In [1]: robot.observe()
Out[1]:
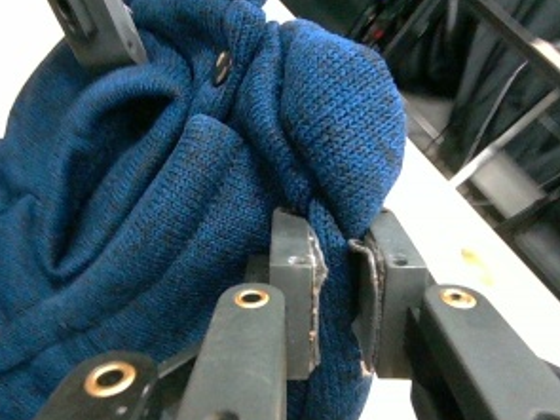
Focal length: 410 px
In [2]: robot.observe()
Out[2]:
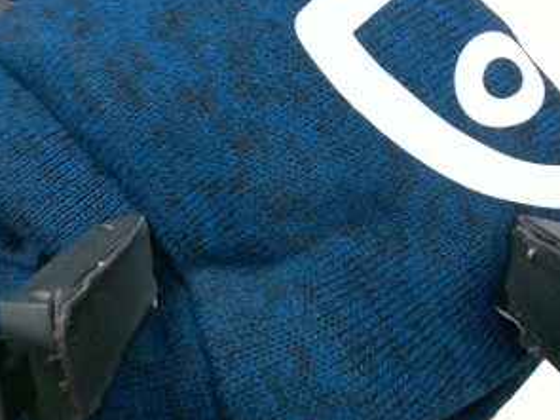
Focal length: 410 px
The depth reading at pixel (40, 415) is 6.6 cm.
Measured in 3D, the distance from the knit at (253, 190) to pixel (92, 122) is 4.2 cm.
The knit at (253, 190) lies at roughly 9.7 cm from the camera.
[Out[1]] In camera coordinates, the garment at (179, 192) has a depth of 10.5 cm.
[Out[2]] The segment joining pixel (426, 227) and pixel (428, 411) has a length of 4.1 cm.
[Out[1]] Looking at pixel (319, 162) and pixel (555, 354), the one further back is pixel (555, 354).
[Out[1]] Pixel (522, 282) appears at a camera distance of 41.3 cm.
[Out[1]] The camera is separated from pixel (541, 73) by 102.9 cm.
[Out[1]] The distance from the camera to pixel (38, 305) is 14.3 cm.
